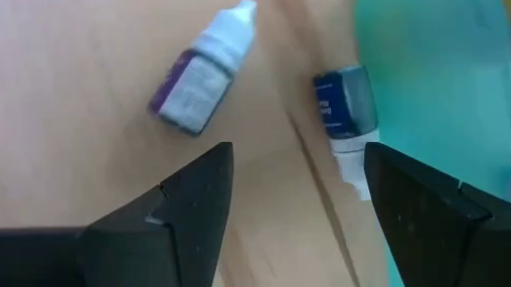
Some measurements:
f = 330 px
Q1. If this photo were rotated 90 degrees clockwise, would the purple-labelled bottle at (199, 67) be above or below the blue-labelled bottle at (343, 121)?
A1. above

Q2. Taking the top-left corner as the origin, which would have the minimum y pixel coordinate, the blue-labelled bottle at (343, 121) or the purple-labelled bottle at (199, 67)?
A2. the purple-labelled bottle

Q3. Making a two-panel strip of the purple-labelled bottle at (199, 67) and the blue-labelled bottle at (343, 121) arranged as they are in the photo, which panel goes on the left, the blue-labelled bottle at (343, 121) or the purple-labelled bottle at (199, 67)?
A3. the purple-labelled bottle

